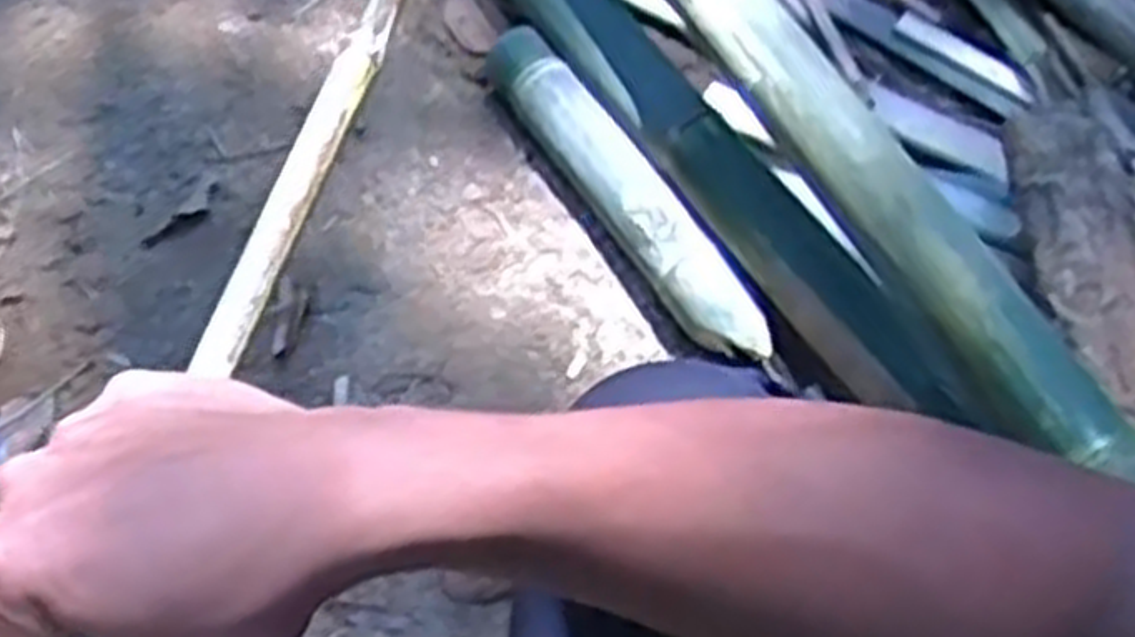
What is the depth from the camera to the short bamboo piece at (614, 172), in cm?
106.2
